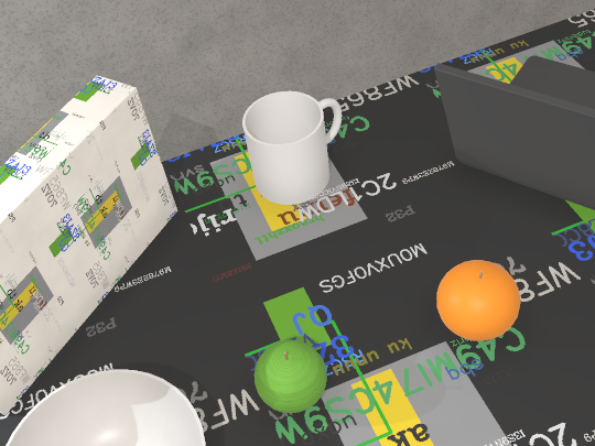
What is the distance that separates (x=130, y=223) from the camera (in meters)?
0.853

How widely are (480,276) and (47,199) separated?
41.1 cm

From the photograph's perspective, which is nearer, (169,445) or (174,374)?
(169,445)

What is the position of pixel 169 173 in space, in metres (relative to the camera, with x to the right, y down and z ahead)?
(-0.161, -0.062, 0.974)

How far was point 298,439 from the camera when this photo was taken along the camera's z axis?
722 mm

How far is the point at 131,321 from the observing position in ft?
2.727

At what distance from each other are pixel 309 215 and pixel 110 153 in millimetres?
242

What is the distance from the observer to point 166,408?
0.717 meters

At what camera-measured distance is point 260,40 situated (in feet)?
3.776

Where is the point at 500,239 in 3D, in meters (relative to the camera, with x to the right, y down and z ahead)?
(0.220, 0.018, 0.851)

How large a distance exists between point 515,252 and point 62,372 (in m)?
0.493

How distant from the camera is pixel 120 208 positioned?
829mm

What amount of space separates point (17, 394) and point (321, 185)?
1.328 feet

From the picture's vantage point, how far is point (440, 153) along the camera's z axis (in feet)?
3.102

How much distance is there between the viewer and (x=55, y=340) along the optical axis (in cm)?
80.3
